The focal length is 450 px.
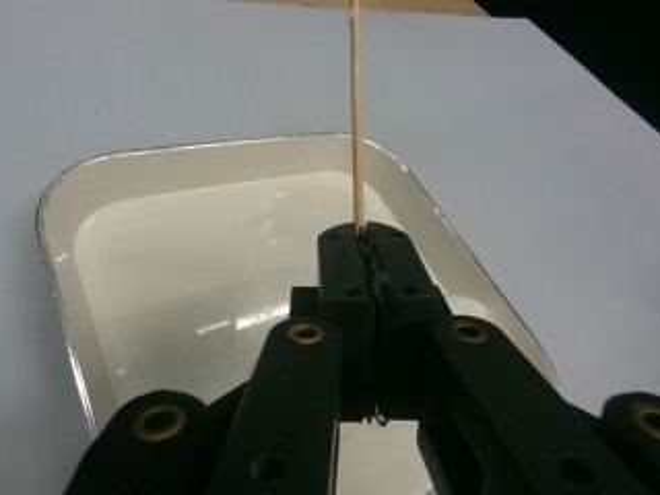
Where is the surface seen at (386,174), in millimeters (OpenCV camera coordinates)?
(27, -35, 216)

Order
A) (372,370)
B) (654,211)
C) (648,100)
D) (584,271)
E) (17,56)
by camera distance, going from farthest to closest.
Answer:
(648,100) → (654,211) → (584,271) → (17,56) → (372,370)

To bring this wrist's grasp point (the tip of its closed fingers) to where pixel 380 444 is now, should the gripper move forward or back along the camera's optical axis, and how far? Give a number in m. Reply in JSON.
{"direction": "forward", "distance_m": 0.034}

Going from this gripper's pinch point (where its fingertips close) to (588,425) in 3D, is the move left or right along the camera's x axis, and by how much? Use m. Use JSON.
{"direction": "right", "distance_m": 0.028}

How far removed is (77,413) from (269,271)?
0.078m

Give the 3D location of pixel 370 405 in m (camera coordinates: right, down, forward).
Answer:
(0.007, 0.029, 0.083)

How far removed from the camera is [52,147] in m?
0.173

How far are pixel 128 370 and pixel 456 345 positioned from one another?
104 mm

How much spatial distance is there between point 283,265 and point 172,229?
44 millimetres

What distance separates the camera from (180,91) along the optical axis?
219 mm

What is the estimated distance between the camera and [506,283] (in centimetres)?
22.0

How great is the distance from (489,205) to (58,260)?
21.1 cm

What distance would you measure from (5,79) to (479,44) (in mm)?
352

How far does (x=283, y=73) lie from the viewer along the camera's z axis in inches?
10.19

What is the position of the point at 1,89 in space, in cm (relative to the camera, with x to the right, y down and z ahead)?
(-13.7, -6.5, 18.1)

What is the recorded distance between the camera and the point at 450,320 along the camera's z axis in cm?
7.7

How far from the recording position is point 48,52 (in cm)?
20.2

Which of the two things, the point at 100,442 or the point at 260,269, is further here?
the point at 260,269

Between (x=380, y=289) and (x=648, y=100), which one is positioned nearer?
(x=380, y=289)

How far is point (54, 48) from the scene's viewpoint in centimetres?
20.6

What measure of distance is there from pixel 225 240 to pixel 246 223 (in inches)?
0.49

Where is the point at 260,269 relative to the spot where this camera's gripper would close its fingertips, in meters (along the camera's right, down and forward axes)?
(-0.033, 0.001, 0.058)

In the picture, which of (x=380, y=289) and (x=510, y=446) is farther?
(x=380, y=289)

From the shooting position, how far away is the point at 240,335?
0.502 feet

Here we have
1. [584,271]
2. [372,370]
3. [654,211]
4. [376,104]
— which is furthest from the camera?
[654,211]

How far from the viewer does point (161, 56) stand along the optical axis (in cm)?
22.9

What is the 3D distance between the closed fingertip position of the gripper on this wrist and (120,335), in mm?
79
